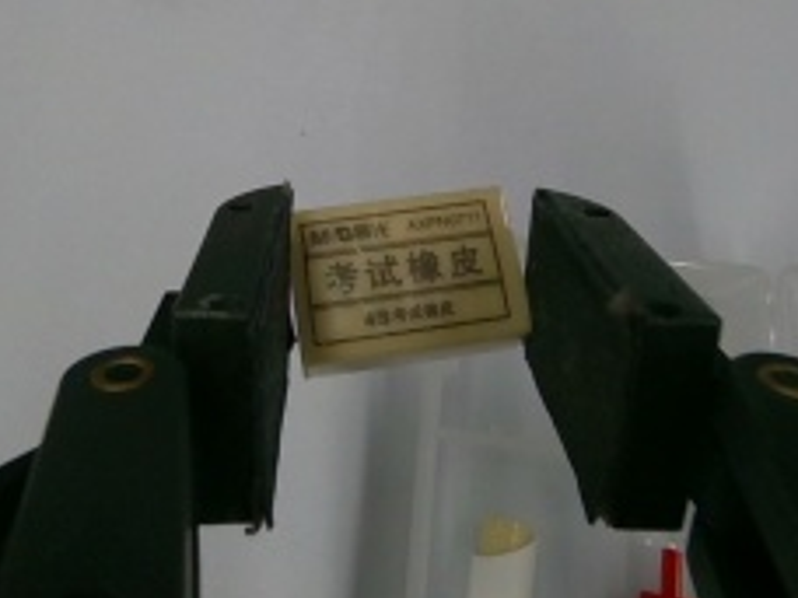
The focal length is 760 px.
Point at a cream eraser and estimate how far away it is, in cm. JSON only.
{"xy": [407, 281], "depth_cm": 8.9}
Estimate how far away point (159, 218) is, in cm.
18.2
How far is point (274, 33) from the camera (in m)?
0.201
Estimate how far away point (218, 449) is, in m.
0.070
